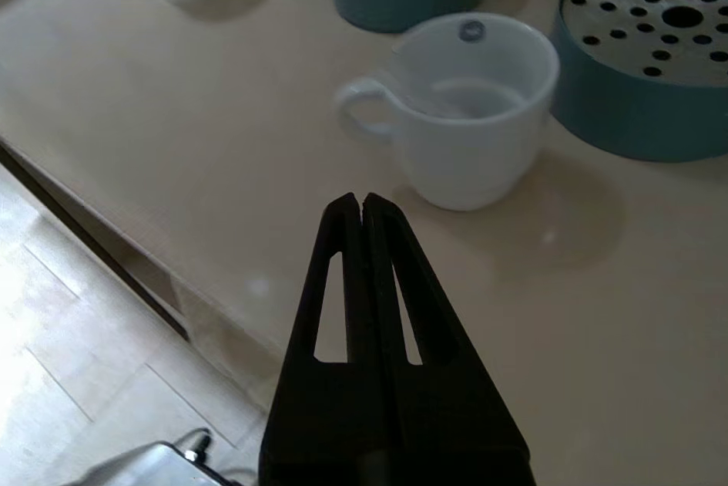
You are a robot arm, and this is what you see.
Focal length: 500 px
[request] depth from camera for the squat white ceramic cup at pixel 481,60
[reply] 9.7 in
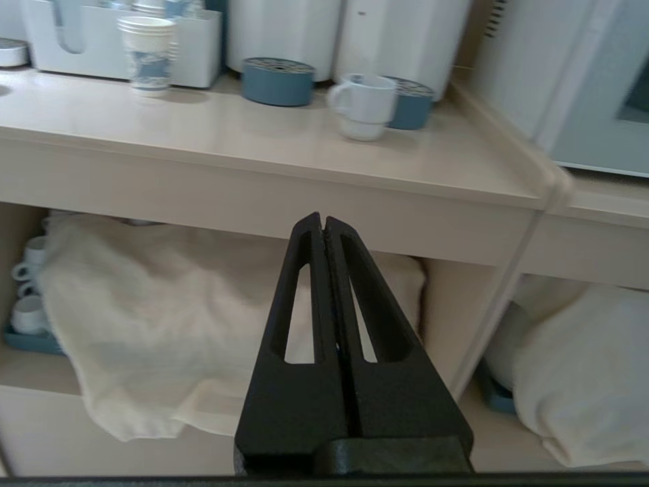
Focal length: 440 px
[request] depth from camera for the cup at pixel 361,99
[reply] 21.8 in
